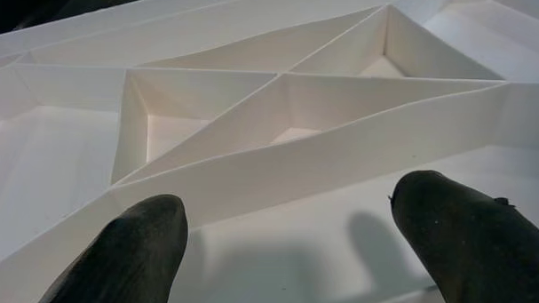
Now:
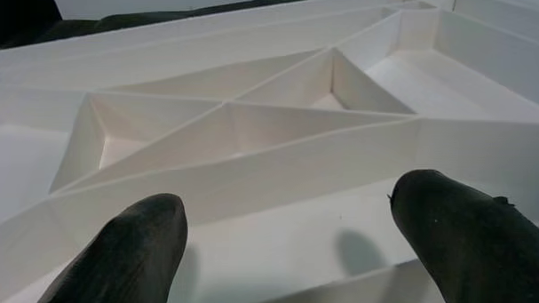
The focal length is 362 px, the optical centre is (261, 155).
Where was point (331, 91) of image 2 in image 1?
[384, 54]
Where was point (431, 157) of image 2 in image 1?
[515, 127]
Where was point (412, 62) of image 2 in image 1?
[470, 16]
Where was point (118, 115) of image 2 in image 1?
[163, 93]
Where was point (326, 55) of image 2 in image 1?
[381, 15]
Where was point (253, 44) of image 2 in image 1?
[295, 6]
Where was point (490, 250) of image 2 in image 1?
on the gripper
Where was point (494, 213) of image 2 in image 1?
on the gripper
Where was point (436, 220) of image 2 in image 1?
on the gripper
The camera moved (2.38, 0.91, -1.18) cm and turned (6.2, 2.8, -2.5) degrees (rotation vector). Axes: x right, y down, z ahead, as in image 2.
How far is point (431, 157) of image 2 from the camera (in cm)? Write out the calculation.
Same point in image 1: (515, 127)
Lens distortion: small
With the camera's turn undone = (515, 127) rotated by (-6.2, -2.8, 2.5) degrees = (489, 177)
Shift in x = 489 − 431 = 58 px
Pixels from centre = 489 − 261 = 228 px
Depth = (focal length × move right − pixels from centre × move ahead) / shift = (362 × 2.38 − 228 × (-1.18)) / 58 = (861.56 − (-269.04)) / 58 = 1130.6 / 58 = 19.5 cm
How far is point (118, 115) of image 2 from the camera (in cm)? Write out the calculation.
Same point in image 1: (163, 93)
Lens distortion: small
With the camera's turn undone = (163, 93) rotated by (-6.2, -2.8, 2.5) degrees = (147, 128)
Shift in x = 147 − 118 = 29 px
Pixels from centre = 147 − 261 = -114 px
Depth = (focal length × move right − pixels from centre × move ahead) / shift = (362 × 2.38 − (-114) × (-1.18)) / 29 = (861.56 − 134.52) / 29 = 727.04 / 29 = 25.1 cm
